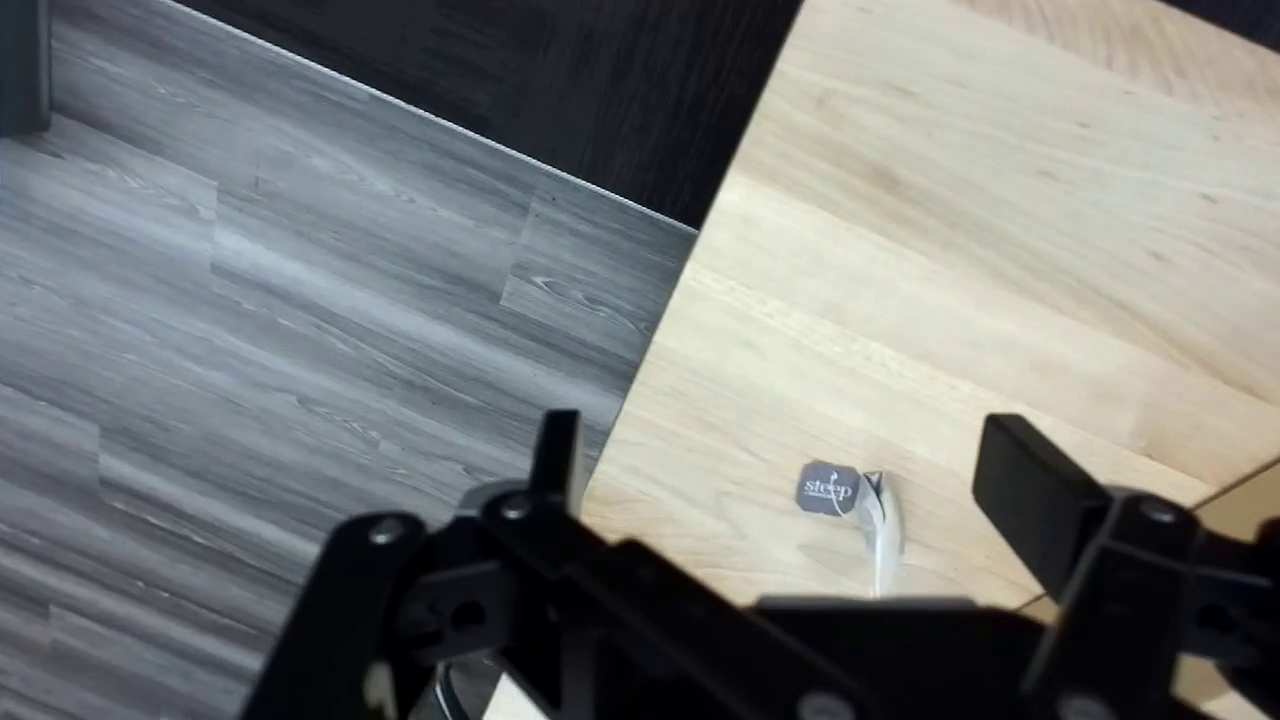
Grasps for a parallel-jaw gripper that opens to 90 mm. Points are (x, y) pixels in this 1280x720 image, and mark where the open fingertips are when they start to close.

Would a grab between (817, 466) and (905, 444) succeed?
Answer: No

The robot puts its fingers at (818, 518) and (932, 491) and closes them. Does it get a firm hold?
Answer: Yes

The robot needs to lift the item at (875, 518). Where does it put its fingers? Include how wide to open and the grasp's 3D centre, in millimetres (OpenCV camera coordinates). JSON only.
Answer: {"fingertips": [[832, 516], [919, 500]], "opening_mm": 40, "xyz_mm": [109, 70, 347]}

